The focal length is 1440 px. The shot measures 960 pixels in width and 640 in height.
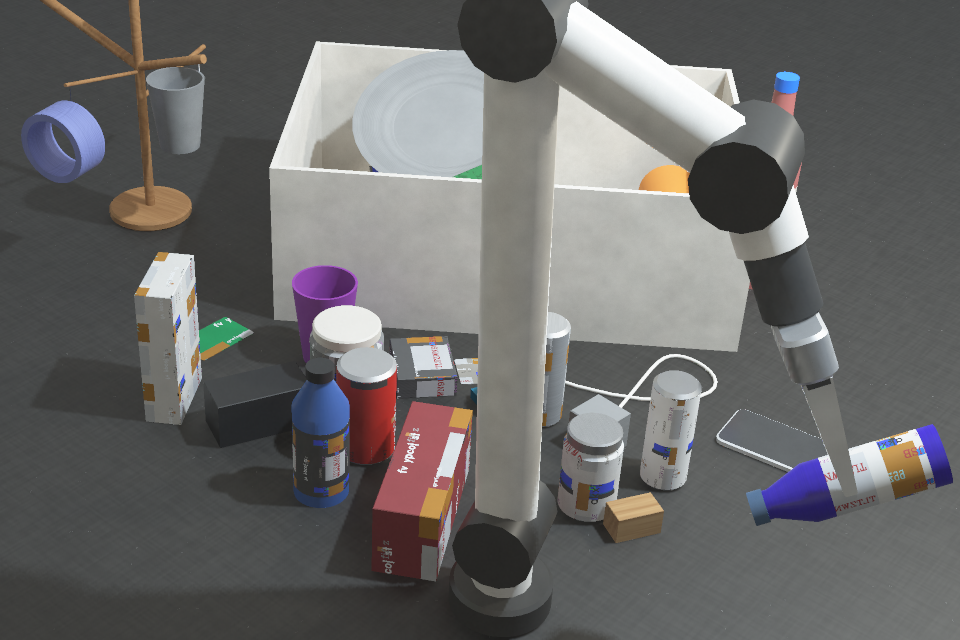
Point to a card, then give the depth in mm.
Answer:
(220, 336), 1825 mm

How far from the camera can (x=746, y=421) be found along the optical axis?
1720mm

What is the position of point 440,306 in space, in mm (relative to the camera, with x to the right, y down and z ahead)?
(-51, -17, 1842)

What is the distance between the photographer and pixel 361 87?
2.106 metres

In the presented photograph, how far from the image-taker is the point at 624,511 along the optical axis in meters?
1.534

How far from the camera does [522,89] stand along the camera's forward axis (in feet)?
3.681

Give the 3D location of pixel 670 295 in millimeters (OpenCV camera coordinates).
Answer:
(240, -31, 1817)

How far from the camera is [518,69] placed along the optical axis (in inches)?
43.24

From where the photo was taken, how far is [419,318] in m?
1.853

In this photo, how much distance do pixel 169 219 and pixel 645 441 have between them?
81.1 centimetres

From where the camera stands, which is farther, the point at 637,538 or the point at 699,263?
the point at 699,263

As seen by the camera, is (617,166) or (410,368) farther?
(617,166)

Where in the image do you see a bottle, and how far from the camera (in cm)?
(320,438), 150.9 cm

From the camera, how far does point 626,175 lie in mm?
2165

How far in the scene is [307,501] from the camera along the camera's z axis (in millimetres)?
1560

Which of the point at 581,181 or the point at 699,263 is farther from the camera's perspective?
the point at 581,181

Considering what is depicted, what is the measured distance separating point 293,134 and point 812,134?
974 mm

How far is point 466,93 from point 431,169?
14.8cm

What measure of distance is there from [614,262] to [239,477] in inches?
21.13
